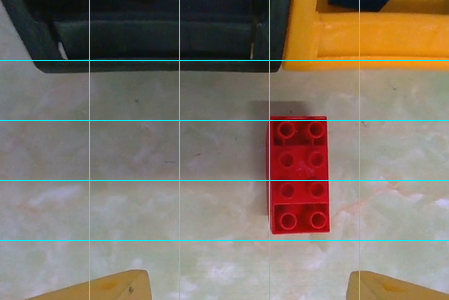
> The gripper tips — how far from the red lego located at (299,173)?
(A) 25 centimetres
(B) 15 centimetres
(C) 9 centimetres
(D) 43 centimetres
(C) 9 centimetres
